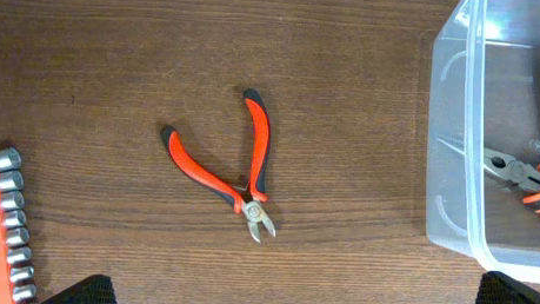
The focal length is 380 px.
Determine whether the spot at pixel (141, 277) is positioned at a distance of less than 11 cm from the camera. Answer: No
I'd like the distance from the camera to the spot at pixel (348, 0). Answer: Around 31 cm
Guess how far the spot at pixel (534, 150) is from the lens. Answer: Around 28 cm
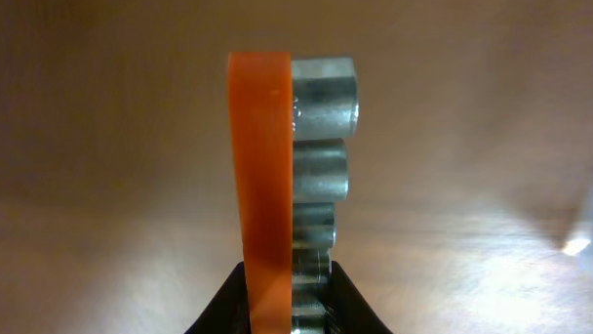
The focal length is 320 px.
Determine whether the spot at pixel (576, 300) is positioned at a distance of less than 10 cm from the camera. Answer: No
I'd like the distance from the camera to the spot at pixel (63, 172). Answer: Around 26 cm
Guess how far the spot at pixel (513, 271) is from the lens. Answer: Around 29 cm
